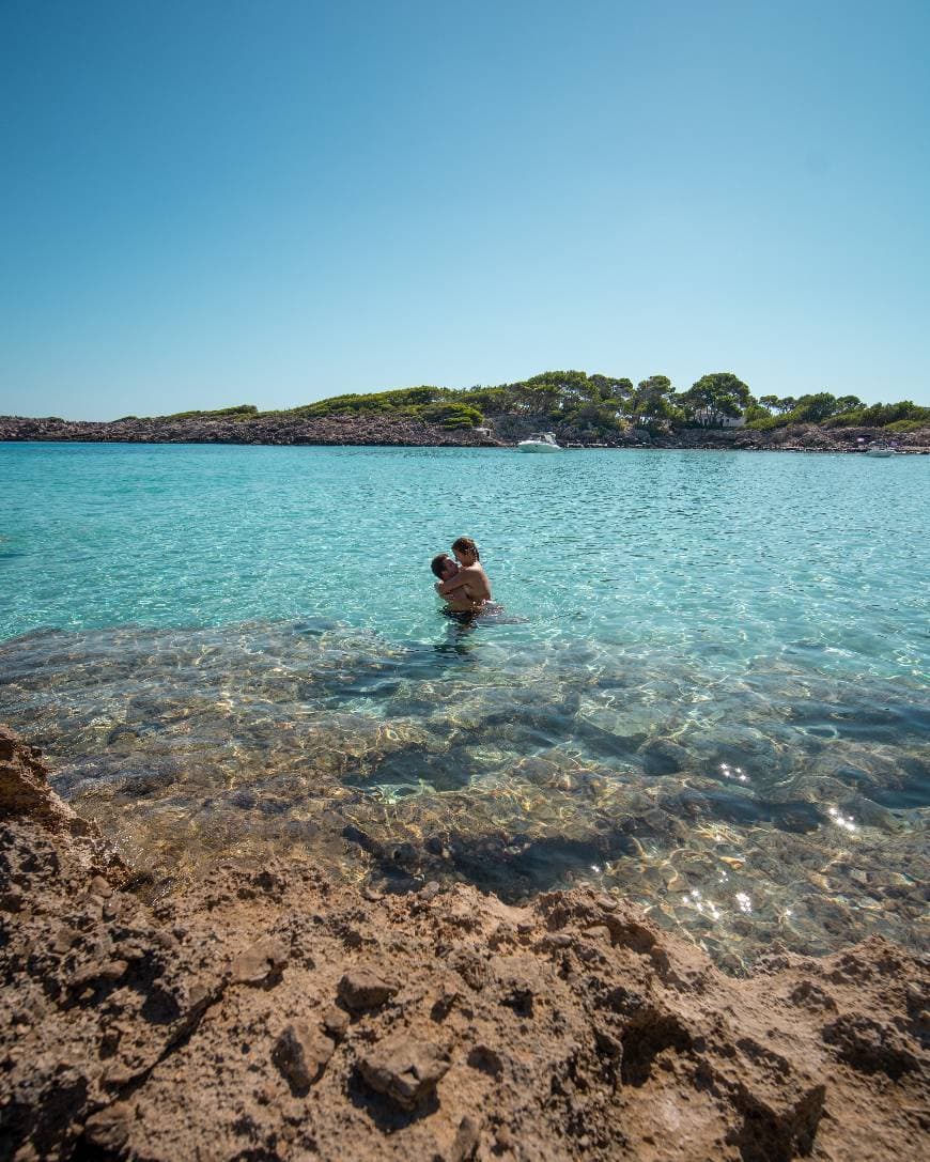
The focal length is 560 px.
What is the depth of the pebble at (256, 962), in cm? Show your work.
Edges: (232, 983), (287, 946)
Real size ~ 29.2 cm
Size in the image = sqrt((287 - 232)**2 + (983 - 946)**2) = 66 px
Depth = focal length * real size / size in the image = 560 * 29.2 / 66 = 247.8 cm
